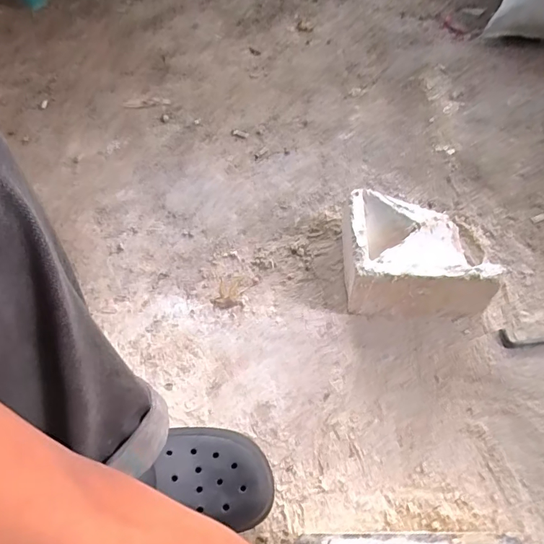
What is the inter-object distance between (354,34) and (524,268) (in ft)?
2.66

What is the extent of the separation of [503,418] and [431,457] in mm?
112

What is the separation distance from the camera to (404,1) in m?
1.28

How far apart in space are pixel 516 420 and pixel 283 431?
302mm

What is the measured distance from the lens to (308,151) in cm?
87.7

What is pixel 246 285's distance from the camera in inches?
27.37

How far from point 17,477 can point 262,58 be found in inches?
43.68

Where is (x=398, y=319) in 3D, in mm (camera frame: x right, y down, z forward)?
(189, 72, 650)

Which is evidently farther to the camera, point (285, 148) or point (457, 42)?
point (457, 42)

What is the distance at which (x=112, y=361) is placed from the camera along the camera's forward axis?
0.982 ft

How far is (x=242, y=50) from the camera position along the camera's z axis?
1.12 m

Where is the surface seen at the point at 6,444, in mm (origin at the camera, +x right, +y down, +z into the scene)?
(-101, 65, 165)

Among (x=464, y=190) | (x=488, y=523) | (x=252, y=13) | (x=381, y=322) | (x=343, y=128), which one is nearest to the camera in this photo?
(x=488, y=523)

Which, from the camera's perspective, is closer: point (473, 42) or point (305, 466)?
point (305, 466)

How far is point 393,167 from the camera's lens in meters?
0.84

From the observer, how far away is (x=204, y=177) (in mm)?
838

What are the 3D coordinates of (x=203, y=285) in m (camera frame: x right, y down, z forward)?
(-0.109, 0.021, 0.695)

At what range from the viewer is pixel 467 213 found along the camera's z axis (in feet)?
2.55

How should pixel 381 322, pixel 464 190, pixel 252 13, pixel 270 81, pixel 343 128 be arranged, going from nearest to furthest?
pixel 381 322 → pixel 464 190 → pixel 343 128 → pixel 270 81 → pixel 252 13

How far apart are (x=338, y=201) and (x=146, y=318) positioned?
40.1 centimetres

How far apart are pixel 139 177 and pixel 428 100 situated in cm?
63.4

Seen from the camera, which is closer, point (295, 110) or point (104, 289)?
point (104, 289)

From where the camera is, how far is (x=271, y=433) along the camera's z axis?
1.851 ft
